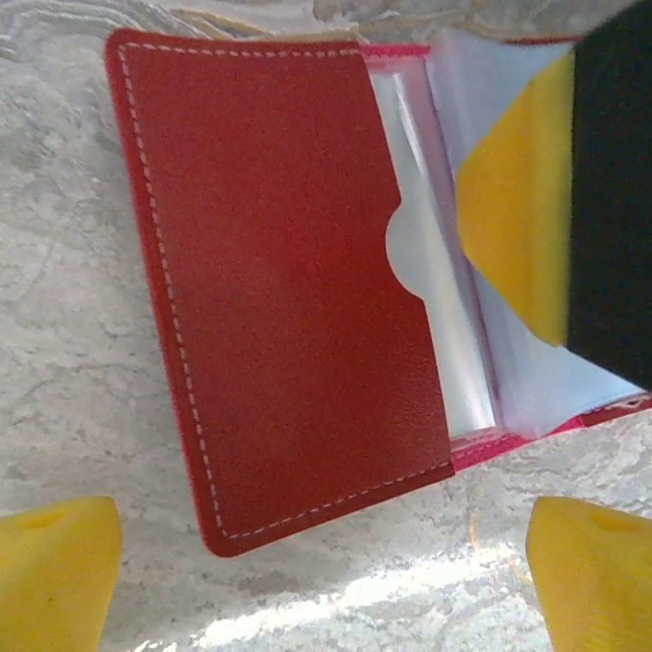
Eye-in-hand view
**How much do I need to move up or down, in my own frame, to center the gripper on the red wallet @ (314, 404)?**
0.8 centimetres up

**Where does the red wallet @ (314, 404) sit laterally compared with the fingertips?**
0.2 centimetres to the left

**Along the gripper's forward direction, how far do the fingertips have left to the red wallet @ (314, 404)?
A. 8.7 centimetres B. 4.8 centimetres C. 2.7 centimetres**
C.

